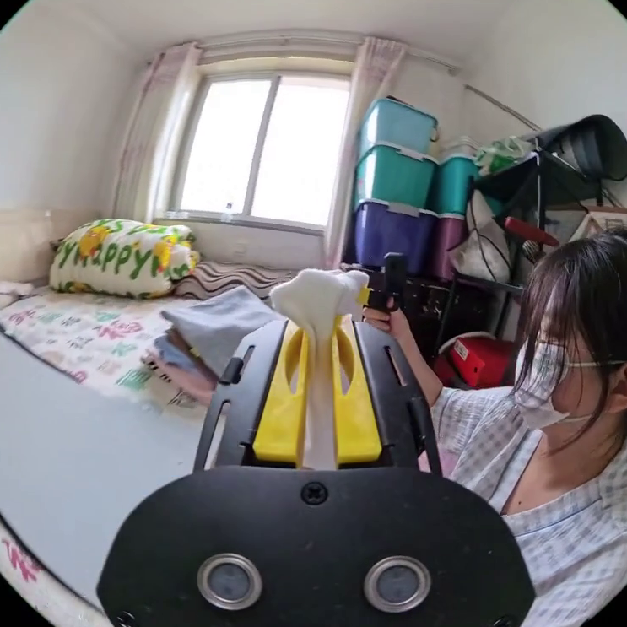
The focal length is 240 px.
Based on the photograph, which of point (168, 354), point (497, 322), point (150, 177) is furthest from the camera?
point (150, 177)

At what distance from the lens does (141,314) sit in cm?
104.1

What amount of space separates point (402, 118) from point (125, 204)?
216.6 centimetres

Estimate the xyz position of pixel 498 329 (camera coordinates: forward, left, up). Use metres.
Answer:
(1.063, -1.018, -0.095)

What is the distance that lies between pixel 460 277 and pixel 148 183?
227.6 centimetres

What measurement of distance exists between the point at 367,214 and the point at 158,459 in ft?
3.935

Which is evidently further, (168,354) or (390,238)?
(390,238)

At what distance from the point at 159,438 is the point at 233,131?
2.278m

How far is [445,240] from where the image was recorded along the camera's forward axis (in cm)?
101.6

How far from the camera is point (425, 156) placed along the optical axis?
982mm

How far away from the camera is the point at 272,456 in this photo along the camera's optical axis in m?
0.062

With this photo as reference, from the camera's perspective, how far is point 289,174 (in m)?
1.749

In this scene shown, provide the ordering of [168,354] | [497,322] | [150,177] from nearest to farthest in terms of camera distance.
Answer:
[168,354]
[497,322]
[150,177]

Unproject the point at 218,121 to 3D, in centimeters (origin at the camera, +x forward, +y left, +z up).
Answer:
(162.4, 87.9, 172.6)

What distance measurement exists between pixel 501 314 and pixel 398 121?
3.905ft

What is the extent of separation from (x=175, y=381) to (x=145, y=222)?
167.7 centimetres

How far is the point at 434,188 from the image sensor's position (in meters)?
1.096

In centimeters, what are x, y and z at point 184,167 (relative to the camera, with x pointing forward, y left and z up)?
(172.7, 119.2, 131.5)

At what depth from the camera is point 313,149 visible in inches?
66.37

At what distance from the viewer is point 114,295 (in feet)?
4.033

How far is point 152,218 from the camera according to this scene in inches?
64.26

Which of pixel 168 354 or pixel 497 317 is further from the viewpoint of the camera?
pixel 497 317

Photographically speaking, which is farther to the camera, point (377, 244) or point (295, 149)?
point (295, 149)
